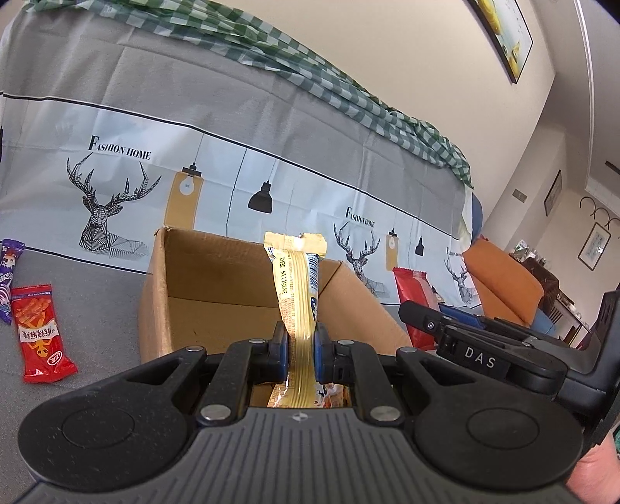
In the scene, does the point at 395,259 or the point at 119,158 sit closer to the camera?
the point at 119,158

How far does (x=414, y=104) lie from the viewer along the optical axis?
2.973ft

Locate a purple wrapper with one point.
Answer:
(8, 271)

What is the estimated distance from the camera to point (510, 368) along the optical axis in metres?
0.120

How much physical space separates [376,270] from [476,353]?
0.675 metres

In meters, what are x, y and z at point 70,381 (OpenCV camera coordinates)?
(-0.233, 0.123, 0.200)

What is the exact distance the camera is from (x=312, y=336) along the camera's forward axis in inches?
5.38

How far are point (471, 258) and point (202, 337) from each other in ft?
4.163

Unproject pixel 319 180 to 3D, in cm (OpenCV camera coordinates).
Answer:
(4.3, -19.3, 68.0)

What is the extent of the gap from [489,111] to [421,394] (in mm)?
1643

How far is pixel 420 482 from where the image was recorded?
38 millimetres

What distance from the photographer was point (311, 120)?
619mm

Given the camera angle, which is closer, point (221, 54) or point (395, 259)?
point (221, 54)

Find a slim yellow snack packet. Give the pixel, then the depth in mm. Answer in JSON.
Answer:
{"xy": [297, 295], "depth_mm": 148}

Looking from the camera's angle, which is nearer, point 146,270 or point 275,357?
point 275,357

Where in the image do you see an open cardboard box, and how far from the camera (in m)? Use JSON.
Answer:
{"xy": [217, 287], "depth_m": 0.373}

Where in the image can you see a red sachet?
(39,333)

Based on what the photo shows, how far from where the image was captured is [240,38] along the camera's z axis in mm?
440

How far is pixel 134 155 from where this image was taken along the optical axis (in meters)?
0.432

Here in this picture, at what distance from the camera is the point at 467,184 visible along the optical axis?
1.109 meters

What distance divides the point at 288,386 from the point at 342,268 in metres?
0.330
